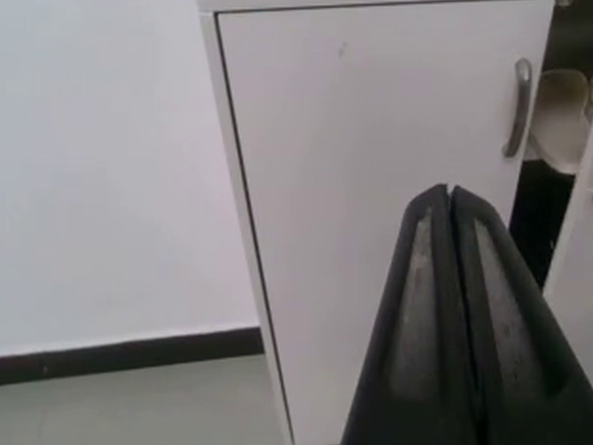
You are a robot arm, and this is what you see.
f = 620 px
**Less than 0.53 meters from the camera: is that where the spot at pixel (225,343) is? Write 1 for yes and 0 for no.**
0

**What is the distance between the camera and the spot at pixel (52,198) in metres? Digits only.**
0.946

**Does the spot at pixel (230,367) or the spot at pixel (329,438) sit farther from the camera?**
spot at pixel (230,367)

